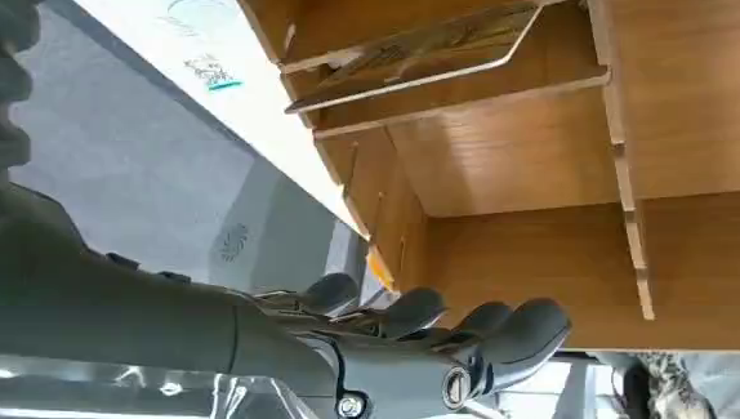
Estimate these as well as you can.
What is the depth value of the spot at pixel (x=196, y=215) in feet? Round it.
about 8 ft
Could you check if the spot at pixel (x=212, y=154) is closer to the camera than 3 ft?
no
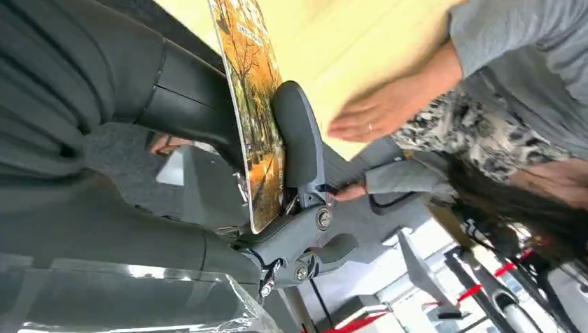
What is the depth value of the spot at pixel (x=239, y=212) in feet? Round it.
about 4 ft
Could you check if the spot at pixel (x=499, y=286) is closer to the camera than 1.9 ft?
no
